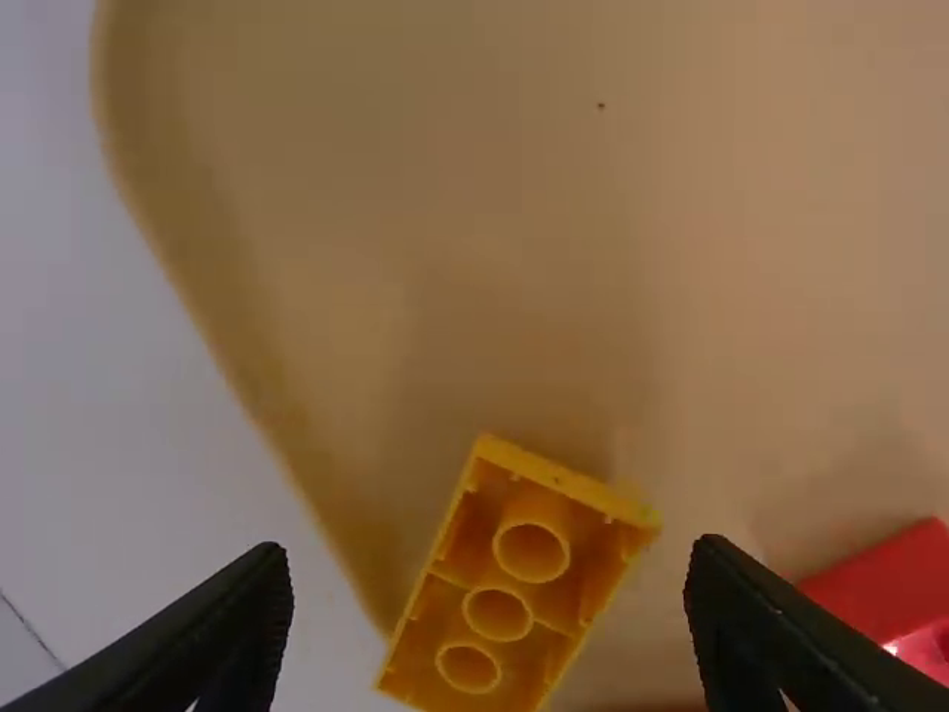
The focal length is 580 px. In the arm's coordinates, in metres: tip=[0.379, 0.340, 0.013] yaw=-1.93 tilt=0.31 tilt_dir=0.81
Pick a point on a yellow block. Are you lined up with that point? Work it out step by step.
Yellow block: pixel (498, 586)
Where the gripper would land: (500, 548)
Offset right in the image ≈ 0.000 m
Offset up in the image ≈ -0.008 m
Image right, in the arm's axes = (cos(yaw), sin(yaw)) = (cos(-1.93), sin(-1.93)) = (-0.352, -0.936)
Image up, in the arm's axes = (-sin(yaw), cos(yaw)) = (0.936, -0.352)
Move = offset right · image right + offset up · image up = 0.000 · (-0.352, -0.936) + (-0.008) · (0.936, -0.352) = (-0.007, 0.003) m
Goal = tip + move = (0.379, 0.340) + (-0.007, 0.003) = (0.372, 0.343) m
Length of the move = √((-0.007)² + 0.003²) = 0.008 m
Lined up (within 0.02 m)? 0.008 < 0.02, so yes
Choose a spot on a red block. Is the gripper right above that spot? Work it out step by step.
Red block: pixel (896, 594)
Where the gripper would land: (500, 548)
Offset right in the image ≈ 0.067 m
Offset up in the image ≈ -0.008 m
Image right, in the arm's axes = (cos(yaw), sin(yaw)) = (cos(-1.93), sin(-1.93)) = (-0.352, -0.936)
Image up, in the arm's axes = (-sin(yaw), cos(yaw)) = (0.936, -0.352)
Move = offset right · image right + offset up · image up = 0.067 · (-0.352, -0.936) + (-0.008) · (0.936, -0.352) = (-0.031, -0.060) m
Goal = tip + move = (0.379, 0.340) + (-0.031, -0.060) = (0.348, 0.280) m
Length of the move = √((-0.031)² + (-0.060)²) = 0.068 m
Lined up (within 0.02 m)? 0.068 ≥ 0.02, so no
